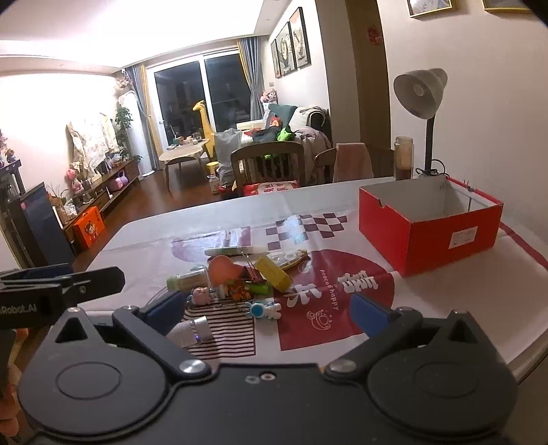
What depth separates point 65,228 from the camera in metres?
2.02

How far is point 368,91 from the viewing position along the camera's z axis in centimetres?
197.9

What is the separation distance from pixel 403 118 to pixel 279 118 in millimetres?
2362

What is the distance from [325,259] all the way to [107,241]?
104.17 inches

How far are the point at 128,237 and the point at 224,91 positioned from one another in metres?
4.49

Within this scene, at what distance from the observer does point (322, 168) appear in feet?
3.88

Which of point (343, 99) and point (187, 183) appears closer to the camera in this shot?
point (343, 99)

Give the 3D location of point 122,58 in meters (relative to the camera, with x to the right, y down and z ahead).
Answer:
(-2.531, -3.053, 3.057)

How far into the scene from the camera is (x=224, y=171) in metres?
2.71

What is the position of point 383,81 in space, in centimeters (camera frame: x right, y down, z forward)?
(108.5, -147.0, 194.3)

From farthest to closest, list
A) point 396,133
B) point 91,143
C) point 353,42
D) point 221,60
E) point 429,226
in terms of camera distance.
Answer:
1. point 221,60
2. point 91,143
3. point 353,42
4. point 396,133
5. point 429,226

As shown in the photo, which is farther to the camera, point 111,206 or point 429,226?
point 111,206

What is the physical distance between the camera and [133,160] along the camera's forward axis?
3.98m

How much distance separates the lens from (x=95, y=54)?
2.49 meters

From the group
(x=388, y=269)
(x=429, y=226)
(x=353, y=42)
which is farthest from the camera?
(x=353, y=42)

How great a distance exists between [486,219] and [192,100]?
501.4cm

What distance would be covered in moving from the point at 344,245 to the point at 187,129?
15.706ft

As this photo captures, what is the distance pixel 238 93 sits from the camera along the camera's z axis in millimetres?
4315

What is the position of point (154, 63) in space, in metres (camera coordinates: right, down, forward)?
(-2.171, -3.260, 3.686)

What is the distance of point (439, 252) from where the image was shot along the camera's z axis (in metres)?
0.39

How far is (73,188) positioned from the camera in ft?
8.19

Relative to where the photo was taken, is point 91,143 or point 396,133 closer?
point 396,133

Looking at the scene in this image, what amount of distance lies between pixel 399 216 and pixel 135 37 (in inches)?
167.39
